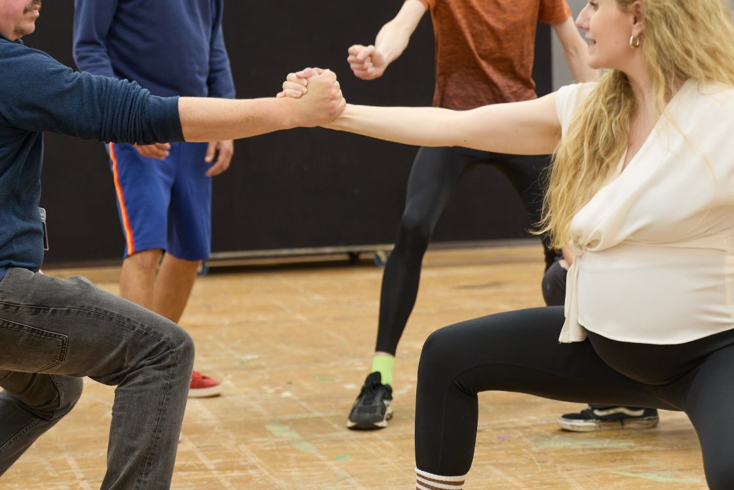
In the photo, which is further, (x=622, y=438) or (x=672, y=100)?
(x=622, y=438)

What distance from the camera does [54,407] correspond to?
278 cm

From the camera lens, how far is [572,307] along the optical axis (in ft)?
7.97

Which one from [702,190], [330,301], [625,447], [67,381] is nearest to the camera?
[702,190]

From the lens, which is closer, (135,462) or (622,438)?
(135,462)

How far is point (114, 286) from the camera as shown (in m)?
6.67

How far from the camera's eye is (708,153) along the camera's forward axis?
7.46 feet

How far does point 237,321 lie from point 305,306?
0.45 meters

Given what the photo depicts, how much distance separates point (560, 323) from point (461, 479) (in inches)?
15.2

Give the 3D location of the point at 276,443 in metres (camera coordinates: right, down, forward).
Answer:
(-0.28, 0.60, 3.68)

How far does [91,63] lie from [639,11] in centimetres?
201

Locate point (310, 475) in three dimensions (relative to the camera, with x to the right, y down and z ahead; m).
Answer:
(-0.16, 0.64, 3.36)

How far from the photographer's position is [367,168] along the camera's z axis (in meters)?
6.99

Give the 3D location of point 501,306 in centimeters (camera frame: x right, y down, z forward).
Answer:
(64, 29, 574)

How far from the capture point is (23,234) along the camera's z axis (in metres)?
2.51

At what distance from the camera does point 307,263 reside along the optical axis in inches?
285

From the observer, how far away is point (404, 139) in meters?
2.73

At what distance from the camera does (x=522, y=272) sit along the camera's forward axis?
677cm

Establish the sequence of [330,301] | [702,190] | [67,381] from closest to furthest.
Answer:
[702,190], [67,381], [330,301]

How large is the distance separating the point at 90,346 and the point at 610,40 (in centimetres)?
122

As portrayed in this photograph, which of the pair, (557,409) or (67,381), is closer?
(67,381)

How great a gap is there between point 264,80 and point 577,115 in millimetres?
4464

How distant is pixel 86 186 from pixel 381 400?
3477 mm
